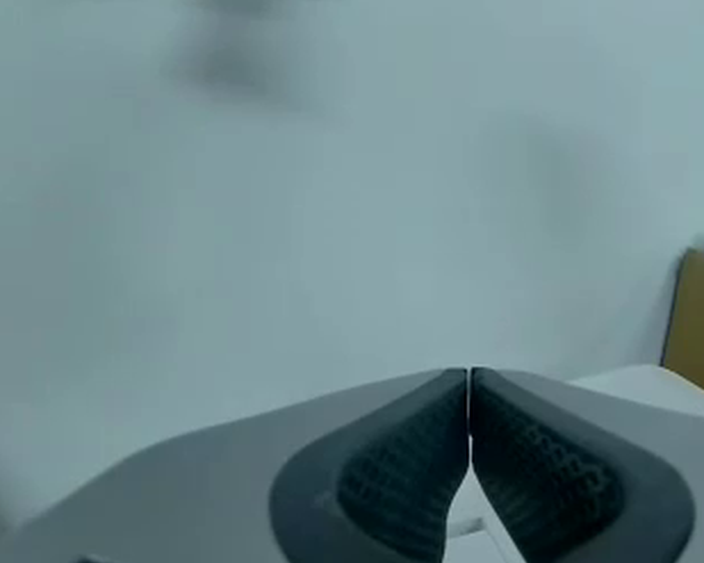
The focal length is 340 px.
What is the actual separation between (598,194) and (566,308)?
19.5 centimetres

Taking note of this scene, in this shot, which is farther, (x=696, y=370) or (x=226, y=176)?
(x=696, y=370)

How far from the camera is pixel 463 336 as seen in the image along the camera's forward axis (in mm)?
468

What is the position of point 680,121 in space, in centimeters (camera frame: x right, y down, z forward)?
(61.4, -28.8, 40.8)

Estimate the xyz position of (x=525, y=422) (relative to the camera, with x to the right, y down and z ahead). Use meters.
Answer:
(0.041, 0.038, 0.079)

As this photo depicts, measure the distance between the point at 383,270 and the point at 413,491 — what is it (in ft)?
1.13

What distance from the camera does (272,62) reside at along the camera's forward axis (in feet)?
1.13

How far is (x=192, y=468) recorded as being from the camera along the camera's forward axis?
0.07 metres

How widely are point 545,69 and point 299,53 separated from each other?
0.33 meters

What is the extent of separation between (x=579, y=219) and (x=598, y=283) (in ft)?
0.42

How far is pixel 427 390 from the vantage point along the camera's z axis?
0.10 meters

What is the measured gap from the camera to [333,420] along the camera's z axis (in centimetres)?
8.9

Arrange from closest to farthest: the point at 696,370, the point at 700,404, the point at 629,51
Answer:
the point at 700,404
the point at 629,51
the point at 696,370

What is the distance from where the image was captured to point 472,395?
0.343 feet

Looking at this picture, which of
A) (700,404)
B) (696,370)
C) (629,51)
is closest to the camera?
(700,404)

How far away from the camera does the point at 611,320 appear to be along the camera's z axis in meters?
0.51

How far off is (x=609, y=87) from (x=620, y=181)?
0.532 ft

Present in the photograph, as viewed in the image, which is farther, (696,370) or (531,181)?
(696,370)

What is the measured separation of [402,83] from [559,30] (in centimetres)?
26.8

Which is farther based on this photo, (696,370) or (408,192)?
(696,370)

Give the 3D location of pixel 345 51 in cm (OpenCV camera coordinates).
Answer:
(-2.3, -25.6, 34.5)

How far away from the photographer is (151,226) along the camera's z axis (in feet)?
1.25

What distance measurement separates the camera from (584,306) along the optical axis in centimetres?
48.9
